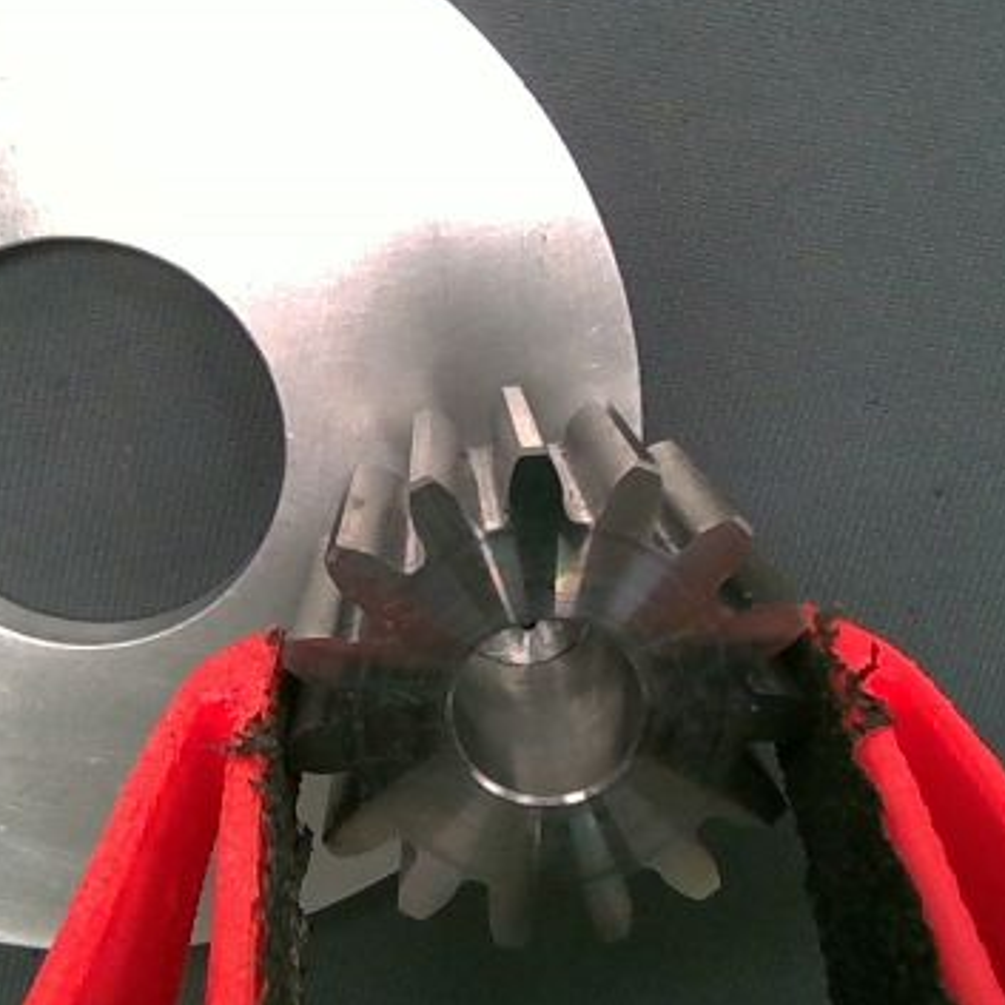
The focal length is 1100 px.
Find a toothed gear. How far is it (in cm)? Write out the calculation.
Location: (542, 679)
Edges: (485, 887), (628, 428)
Apparent size = √((628 - 485)² + (887 - 428)²) = 481 px
Physical size ≈ 3.9 cm
Depth = focal length · physical size / apparent size = 1100 · 3.9 / 481 = 8.9 cm
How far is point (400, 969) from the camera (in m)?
0.155
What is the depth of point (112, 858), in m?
0.071
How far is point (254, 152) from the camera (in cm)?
13.0
